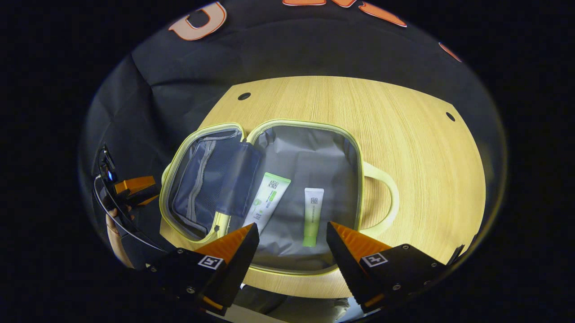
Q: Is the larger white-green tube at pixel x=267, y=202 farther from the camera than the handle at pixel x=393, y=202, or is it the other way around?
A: the larger white-green tube
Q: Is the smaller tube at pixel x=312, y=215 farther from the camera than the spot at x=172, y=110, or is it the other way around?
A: the spot at x=172, y=110
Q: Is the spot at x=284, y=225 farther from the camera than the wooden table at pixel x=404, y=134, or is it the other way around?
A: the wooden table at pixel x=404, y=134
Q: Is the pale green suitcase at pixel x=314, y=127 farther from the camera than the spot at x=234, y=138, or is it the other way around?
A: the spot at x=234, y=138
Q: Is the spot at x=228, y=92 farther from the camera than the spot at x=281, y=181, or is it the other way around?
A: the spot at x=228, y=92
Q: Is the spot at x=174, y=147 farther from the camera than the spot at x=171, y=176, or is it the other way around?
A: the spot at x=174, y=147
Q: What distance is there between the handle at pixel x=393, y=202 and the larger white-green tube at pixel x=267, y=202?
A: 23.4 centimetres
